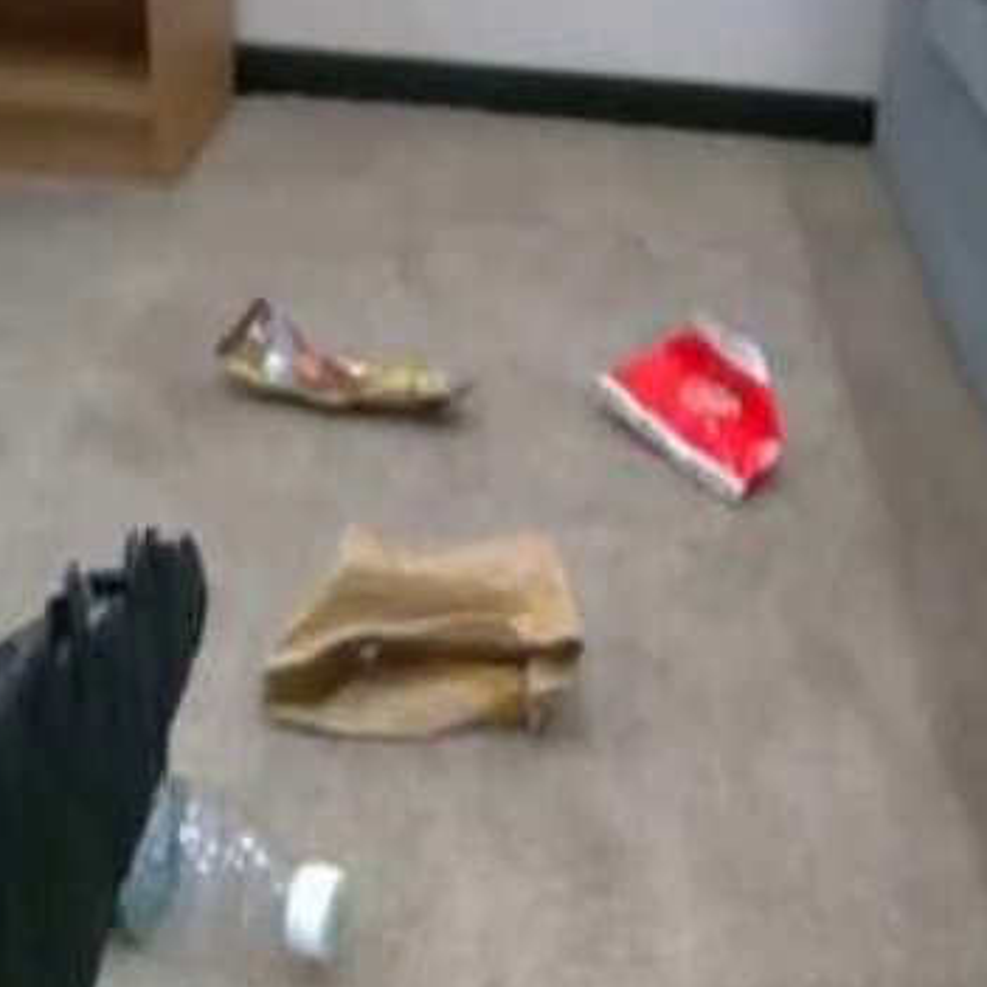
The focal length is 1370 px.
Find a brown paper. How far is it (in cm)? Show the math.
Location: (423, 642)
Endpoints: (284, 630), (579, 644)
Apparent size = √((579 - 284)² + (644 - 630)²) = 295 px
Real size ≈ 16.9 cm
Distance = focal length · real size / apparent size = 1370 · 16.9 / 295 = 78.5 cm
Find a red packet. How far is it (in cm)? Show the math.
Location: (695, 389)
Endpoints: (644, 348), (779, 454)
Apparent size = √((779 - 644)² + (454 - 348)²) = 172 px
Real size ≈ 14.4 cm
Distance = focal length · real size / apparent size = 1370 · 14.4 / 172 = 114.7 cm
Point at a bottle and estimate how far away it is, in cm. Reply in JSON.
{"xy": [206, 867], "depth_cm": 63.8}
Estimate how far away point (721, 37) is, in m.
1.760
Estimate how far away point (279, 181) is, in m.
1.508
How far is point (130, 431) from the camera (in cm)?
104.1
